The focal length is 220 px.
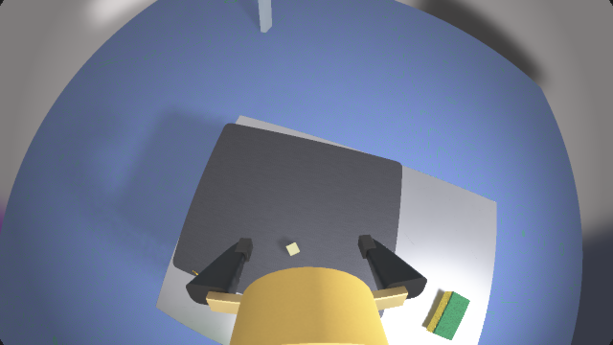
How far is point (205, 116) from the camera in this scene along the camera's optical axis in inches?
62.15

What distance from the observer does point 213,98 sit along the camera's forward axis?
5.444 ft

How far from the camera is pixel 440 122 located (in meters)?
1.715

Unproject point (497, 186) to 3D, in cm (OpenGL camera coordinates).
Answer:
(180.8, -13.1, -148.8)

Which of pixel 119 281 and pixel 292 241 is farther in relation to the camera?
pixel 119 281

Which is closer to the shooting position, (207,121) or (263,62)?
(207,121)

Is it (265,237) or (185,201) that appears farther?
(185,201)

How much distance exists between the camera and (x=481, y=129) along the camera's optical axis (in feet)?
5.730

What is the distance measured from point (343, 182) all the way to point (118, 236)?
168.6 cm

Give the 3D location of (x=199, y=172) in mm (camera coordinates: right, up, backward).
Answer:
(-743, -3, -1384)

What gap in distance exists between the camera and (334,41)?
6.836ft

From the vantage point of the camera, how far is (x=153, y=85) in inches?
67.89

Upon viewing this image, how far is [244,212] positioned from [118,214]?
154.1cm

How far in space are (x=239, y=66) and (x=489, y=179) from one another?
2.595 meters

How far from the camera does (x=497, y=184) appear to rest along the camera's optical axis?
1.497m

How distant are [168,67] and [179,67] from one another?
6.86 inches

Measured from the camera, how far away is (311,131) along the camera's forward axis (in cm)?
156.5

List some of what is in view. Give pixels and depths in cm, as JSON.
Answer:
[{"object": "cube", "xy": [292, 248], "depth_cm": 39.4}, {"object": "sponge", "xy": [448, 315], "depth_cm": 32.7}]
